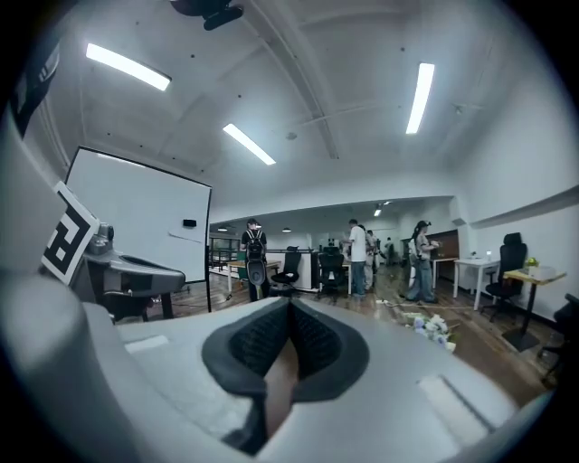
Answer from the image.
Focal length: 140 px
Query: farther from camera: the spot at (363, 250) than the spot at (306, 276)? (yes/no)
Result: no
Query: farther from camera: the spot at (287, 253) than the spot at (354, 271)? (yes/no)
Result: yes
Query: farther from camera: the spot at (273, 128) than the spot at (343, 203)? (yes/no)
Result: no
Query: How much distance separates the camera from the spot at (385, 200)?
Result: 8.6 ft
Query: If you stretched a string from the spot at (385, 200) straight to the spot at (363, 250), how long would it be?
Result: 4.0 ft
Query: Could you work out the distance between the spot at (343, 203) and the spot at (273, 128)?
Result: 7.4 ft
